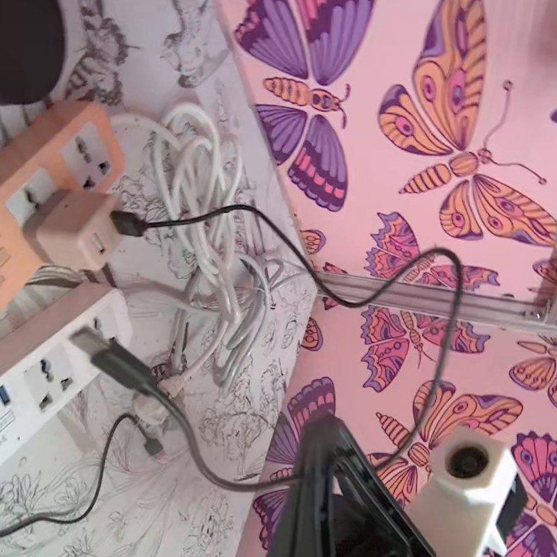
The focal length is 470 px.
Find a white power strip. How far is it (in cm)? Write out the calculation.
Position in the image: (13, 402)
Endpoints: (0, 340), (56, 416)
Span in the image = sqrt((56 - 0)^2 + (416 - 340)^2) = 94 px
Real span: about 5.8 cm
Distance from the camera = focal length * real span / span in the image = 470 * 5.8 / 94 = 29.0 cm
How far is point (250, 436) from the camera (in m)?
0.714
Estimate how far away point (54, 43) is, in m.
0.237
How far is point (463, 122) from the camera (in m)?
0.521
